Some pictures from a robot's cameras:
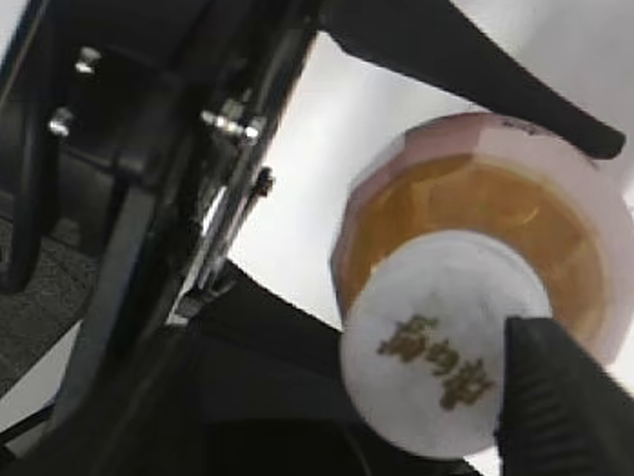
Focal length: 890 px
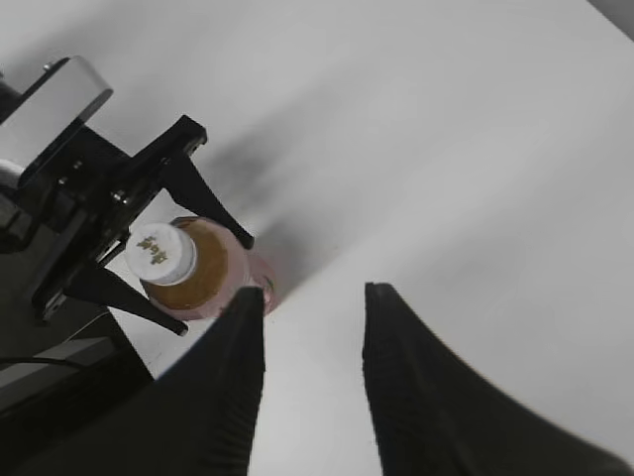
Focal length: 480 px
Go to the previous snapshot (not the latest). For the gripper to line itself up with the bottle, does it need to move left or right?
right
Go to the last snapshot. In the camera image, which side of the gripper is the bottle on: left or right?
left
